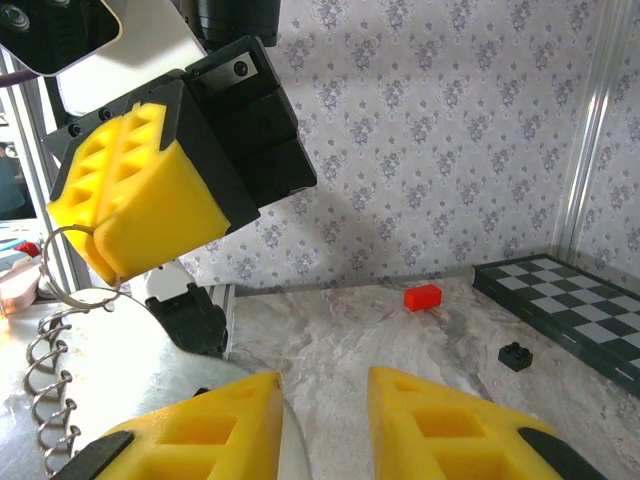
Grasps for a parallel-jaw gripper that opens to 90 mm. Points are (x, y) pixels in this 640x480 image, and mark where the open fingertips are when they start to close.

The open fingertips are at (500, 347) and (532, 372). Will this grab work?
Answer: Yes

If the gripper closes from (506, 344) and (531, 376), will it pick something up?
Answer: Yes

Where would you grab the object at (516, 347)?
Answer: [[500, 345], [540, 370]]

